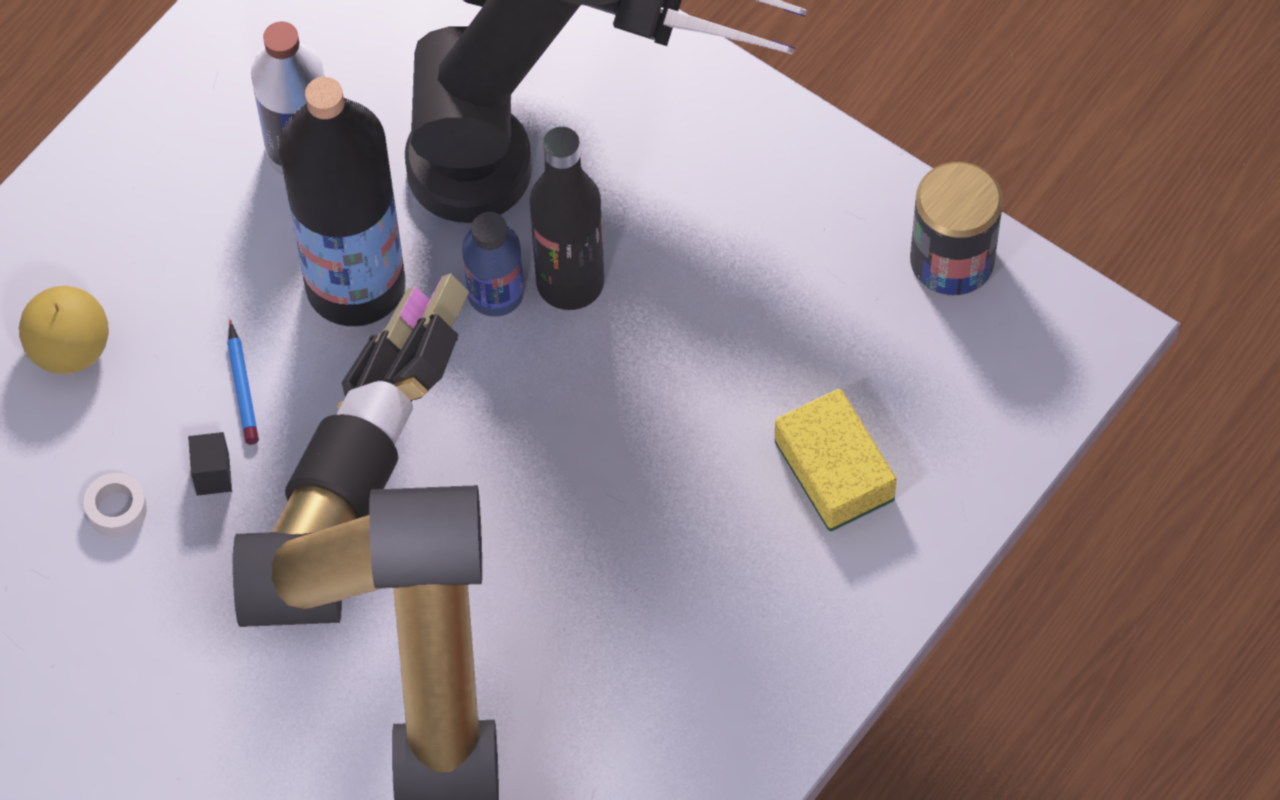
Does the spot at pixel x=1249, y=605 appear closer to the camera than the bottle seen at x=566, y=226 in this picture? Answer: no
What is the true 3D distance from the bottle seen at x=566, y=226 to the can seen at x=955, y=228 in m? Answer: 0.33
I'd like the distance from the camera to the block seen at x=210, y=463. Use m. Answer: 3.21
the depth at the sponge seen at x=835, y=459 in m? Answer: 3.21
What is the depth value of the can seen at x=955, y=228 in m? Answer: 3.23
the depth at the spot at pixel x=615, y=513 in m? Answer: 3.23
